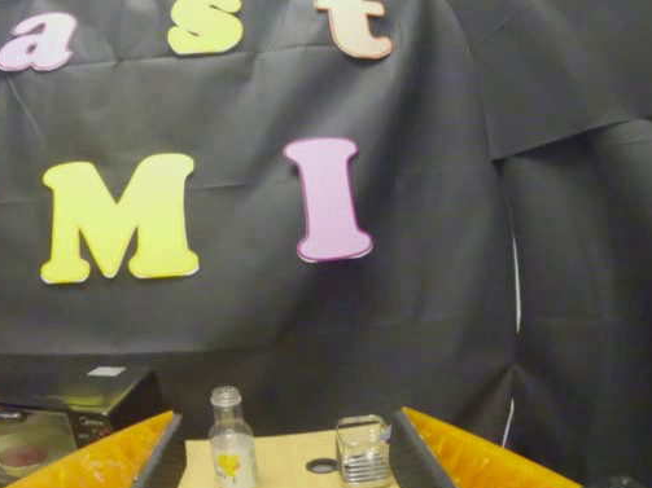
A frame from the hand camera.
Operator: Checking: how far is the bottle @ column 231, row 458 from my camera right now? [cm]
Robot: around 48.0cm
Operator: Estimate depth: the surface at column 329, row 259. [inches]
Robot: around 35.2in
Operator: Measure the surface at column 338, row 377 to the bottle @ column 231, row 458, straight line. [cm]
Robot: around 41.7cm
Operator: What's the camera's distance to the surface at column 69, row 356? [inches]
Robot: around 29.3in
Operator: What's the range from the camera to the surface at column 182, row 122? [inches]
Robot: around 34.4in
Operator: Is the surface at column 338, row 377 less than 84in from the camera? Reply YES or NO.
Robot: YES
